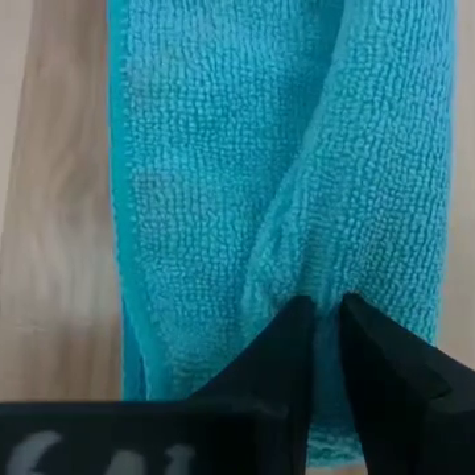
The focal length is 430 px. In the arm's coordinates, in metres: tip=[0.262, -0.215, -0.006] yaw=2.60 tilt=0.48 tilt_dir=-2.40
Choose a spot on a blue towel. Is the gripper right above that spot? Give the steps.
Blue towel: at (281, 94)
Going straight down, the gripper lands at: (304, 311)
Gap right in the picture ≈ -0.010 m
Gap up in the picture ≈ 0.059 m
Picture right, in the arm's axes = (cos(yaw), sin(yaw)) = (cos(2.60), sin(2.60)) = (-0.857, 0.516)
Picture up, in the arm's axes = (-sin(yaw), cos(yaw)) = (-0.516, -0.857)
Move = gap right * picture right + gap up * picture up = -0.010 * (-0.857, 0.516) + 0.059 * (-0.516, -0.857) = (-0.022, -0.056) m
Goal = tip + move = (0.262, -0.215) + (-0.022, -0.056) = (0.240, -0.271) m
Distance to move = sqrt((-0.022)^2 + (-0.056)^2) = 0.060 m
Lined up (within 0.02 m)? 0.060 >= 0.02, so no
